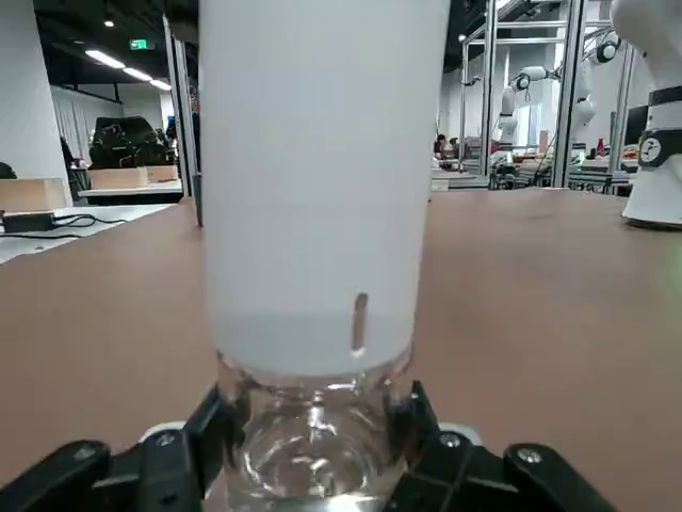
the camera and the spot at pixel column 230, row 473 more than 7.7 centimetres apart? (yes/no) yes
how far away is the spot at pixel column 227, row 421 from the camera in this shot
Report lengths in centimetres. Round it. 13 centimetres
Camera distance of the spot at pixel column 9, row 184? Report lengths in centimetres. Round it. 122 centimetres
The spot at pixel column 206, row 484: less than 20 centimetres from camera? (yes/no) yes
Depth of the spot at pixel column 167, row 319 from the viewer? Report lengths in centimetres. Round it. 35 centimetres
